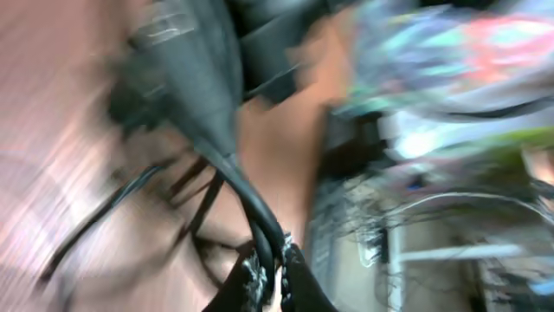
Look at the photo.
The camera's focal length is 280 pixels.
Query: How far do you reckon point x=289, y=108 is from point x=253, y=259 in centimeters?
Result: 48.5 cm
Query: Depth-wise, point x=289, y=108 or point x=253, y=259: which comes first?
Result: point x=253, y=259
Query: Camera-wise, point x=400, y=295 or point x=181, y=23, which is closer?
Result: point x=181, y=23
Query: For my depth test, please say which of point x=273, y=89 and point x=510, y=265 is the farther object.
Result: point x=510, y=265
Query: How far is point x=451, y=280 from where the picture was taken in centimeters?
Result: 178.0 cm
